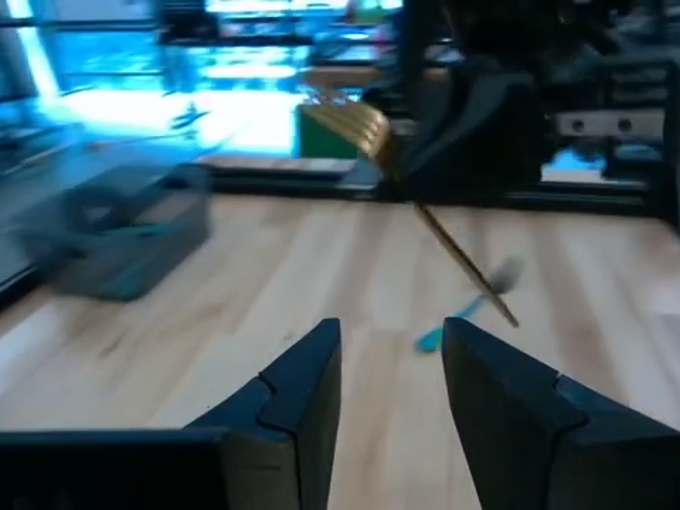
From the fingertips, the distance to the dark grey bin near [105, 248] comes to forty-one centimetres.
